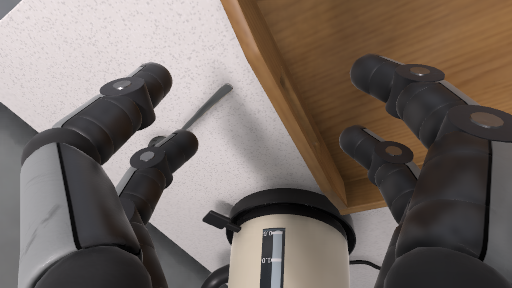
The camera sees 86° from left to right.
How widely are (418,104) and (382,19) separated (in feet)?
0.47

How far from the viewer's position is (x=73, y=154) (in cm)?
6.9

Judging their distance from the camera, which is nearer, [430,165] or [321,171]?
[430,165]

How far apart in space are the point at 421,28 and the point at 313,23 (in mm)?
78

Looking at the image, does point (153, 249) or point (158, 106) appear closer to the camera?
point (153, 249)

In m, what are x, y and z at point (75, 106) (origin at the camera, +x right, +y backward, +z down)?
(-0.199, -0.300, -0.041)

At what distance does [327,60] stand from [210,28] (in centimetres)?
10.1

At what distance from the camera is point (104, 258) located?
0.05 m

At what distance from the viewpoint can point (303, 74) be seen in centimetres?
23.5

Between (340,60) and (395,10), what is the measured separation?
0.05 metres

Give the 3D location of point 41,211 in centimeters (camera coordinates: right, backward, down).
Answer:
(-4.2, -5.3, 1.3)

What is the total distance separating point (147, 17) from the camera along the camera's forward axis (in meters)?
0.23

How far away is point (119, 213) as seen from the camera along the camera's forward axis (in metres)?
0.06

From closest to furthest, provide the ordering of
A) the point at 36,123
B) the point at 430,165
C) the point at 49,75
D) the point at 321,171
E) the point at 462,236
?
1. the point at 462,236
2. the point at 430,165
3. the point at 321,171
4. the point at 49,75
5. the point at 36,123

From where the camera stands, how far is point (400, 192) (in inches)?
4.11

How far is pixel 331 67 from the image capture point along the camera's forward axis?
0.23 metres

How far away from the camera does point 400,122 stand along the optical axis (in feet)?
0.83

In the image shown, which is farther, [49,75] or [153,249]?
[49,75]

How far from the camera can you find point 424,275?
41 millimetres

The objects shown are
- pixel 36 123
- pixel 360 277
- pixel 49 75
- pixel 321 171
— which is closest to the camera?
pixel 321 171

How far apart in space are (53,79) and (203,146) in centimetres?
16.6

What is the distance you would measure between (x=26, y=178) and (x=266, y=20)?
7.43 inches

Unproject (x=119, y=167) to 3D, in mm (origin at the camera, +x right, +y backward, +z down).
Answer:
(-180, -360, 31)
